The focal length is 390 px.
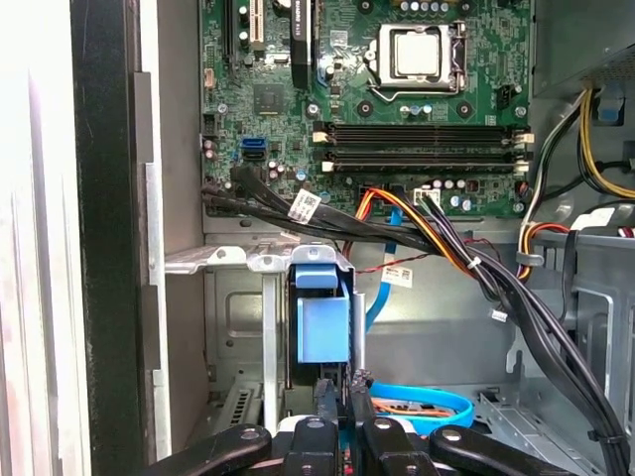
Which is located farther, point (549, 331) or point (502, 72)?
point (502, 72)

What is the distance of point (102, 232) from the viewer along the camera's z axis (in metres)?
0.135

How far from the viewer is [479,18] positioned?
0.950 ft

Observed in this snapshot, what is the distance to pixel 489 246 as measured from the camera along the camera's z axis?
310 millimetres

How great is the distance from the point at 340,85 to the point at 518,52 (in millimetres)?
137

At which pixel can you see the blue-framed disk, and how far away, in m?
[322,321], 0.157 m

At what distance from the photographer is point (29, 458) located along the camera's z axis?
1.041 ft

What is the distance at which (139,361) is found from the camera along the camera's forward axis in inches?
5.55

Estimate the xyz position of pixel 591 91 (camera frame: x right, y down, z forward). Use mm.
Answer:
(202, -111, 285)

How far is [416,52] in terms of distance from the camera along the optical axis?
28.5 cm

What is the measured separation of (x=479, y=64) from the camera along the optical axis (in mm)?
292

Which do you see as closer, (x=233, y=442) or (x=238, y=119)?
(x=233, y=442)

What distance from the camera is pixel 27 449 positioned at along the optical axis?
0.317 metres

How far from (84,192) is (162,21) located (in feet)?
0.421

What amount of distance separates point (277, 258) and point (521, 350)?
20.1 centimetres

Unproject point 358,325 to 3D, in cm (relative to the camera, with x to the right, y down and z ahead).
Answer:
(1.8, 3.5, 16.9)

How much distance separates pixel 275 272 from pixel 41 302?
0.257 meters

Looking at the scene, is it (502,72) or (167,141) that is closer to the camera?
(167,141)
